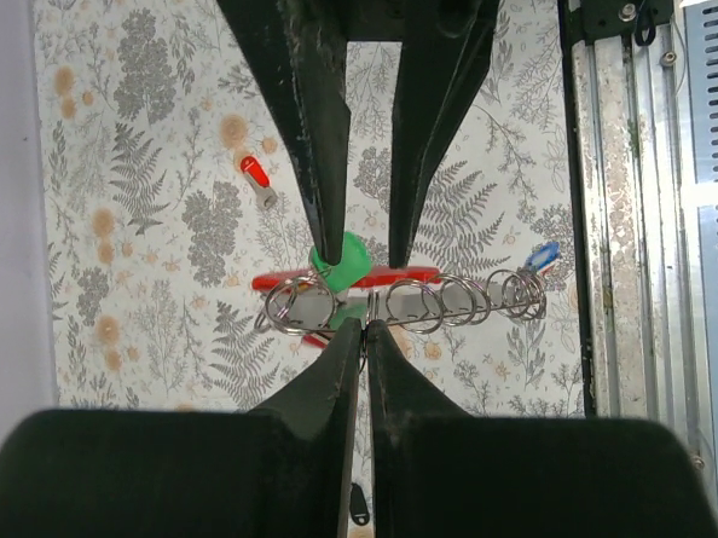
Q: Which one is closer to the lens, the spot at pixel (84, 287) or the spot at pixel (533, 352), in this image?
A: the spot at pixel (533, 352)
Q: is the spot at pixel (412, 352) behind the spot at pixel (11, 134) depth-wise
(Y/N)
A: N
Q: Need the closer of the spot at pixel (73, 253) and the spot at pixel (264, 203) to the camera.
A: the spot at pixel (264, 203)
